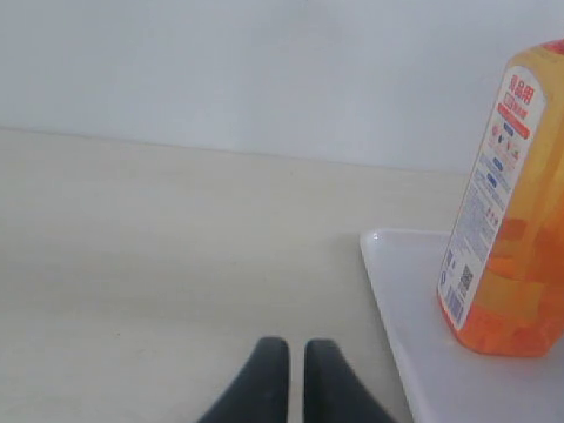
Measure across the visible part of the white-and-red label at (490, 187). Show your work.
Physical span ~ 17.7 cm
Edge pixels: (448, 315), (530, 72)
Span in the image = sqrt((530 - 448)**2 + (315 - 72)**2) = 256 px
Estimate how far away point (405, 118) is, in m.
0.657
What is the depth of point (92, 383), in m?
0.349
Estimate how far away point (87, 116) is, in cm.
64.6
